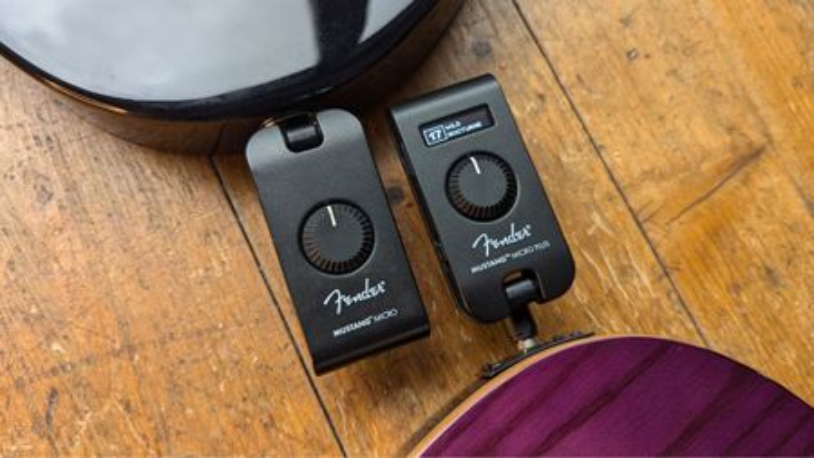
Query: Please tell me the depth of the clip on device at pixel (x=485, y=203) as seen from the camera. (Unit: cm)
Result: The clip on device at pixel (x=485, y=203) sits about 52.4 centimeters away.
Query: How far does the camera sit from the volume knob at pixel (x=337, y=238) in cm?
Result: The depth is 51.9 centimeters.
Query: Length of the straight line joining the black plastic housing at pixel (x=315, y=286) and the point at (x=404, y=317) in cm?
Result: About 3.0 centimeters apart.
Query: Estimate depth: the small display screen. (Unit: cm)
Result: I'd say 53.0 centimeters.
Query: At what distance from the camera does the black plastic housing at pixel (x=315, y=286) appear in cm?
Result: 51.6 centimeters or so.
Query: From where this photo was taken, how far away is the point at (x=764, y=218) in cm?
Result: The camera is 56.5 centimeters from the point at (x=764, y=218).
